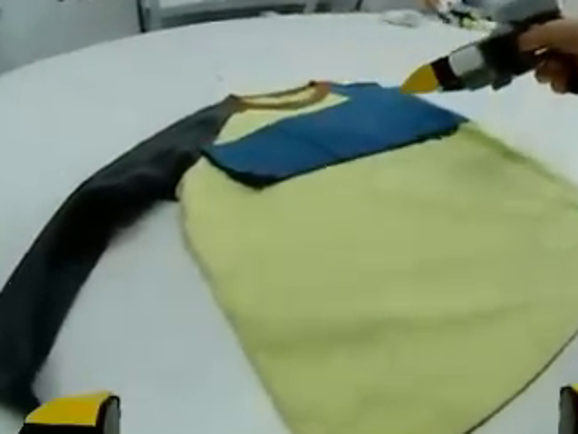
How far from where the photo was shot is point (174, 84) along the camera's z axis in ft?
1.800

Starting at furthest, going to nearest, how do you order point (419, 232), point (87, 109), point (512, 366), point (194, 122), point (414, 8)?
point (414, 8) → point (87, 109) → point (194, 122) → point (419, 232) → point (512, 366)

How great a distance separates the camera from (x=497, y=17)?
0.913ft

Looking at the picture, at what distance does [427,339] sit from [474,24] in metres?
1.426

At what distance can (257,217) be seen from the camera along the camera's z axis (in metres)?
0.282

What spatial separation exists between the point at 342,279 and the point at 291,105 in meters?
0.278

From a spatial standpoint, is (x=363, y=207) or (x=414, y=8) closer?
(x=363, y=207)

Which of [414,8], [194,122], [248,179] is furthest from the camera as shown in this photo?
[414,8]

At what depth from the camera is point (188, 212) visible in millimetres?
288

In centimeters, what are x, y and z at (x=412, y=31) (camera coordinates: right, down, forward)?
(35.0, -55.0, 99.3)

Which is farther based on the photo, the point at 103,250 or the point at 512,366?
the point at 103,250

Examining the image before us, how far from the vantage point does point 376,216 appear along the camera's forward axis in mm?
283

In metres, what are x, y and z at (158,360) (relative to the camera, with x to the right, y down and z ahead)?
(-0.073, 0.077, 0.190)

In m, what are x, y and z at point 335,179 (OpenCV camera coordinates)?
(0.039, -0.031, 0.322)

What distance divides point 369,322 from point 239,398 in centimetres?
8.4

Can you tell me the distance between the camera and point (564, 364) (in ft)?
0.564

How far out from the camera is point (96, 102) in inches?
19.95

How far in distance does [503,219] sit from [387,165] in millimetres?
117

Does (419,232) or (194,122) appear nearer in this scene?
(419,232)

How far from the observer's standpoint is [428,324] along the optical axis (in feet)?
0.664

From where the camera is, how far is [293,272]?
0.785 ft

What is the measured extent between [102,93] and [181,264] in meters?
0.438

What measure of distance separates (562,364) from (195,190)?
29.3 cm
